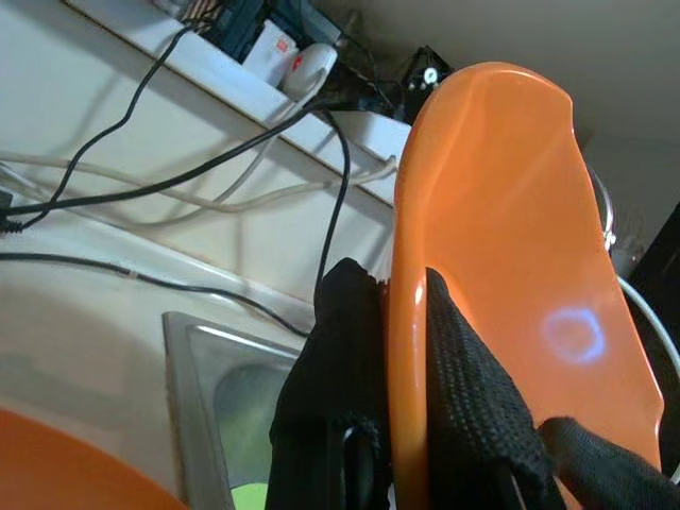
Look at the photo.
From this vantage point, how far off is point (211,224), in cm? About 47.5 centimeters from the camera.
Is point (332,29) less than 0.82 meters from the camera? Yes
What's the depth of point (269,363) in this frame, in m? Roughly 0.435 meters.
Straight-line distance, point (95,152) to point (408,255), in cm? Close to 41.6 centimeters.
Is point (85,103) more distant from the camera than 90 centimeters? No
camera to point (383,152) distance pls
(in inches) Its depth is about 18.5 inches.
